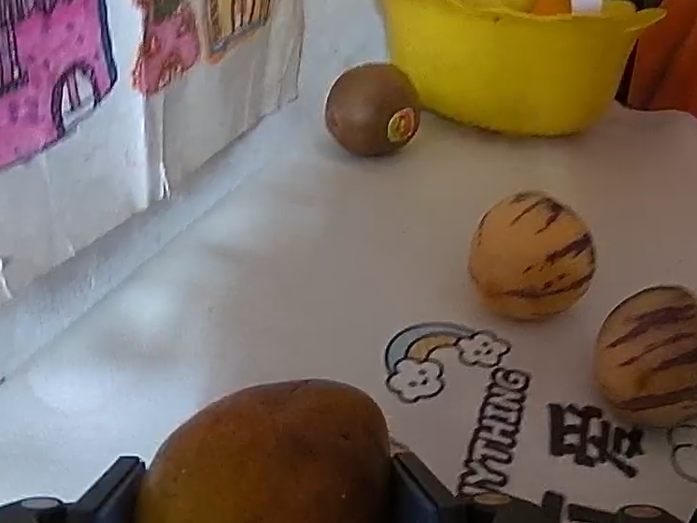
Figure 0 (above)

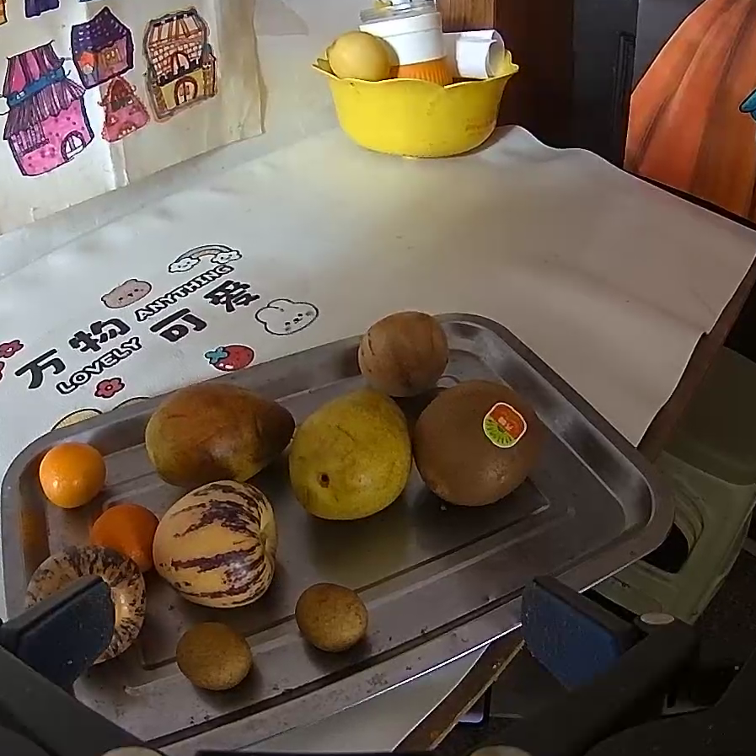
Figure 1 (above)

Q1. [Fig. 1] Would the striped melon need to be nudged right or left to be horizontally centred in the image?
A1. Right.

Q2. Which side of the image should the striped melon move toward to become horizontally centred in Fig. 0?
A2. Left.

